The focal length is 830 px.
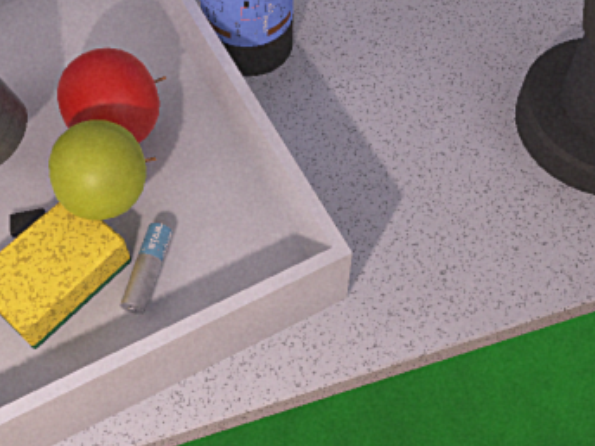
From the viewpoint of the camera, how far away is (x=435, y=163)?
66.1cm

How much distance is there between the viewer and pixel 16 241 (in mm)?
587

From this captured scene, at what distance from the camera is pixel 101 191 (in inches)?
21.70

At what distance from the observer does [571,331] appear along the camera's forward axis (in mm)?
1418

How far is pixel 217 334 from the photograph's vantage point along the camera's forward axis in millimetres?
542

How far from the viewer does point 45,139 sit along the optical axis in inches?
26.31

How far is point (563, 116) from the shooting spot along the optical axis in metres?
0.640

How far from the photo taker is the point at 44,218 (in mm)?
595

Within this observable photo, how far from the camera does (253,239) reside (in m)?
0.626
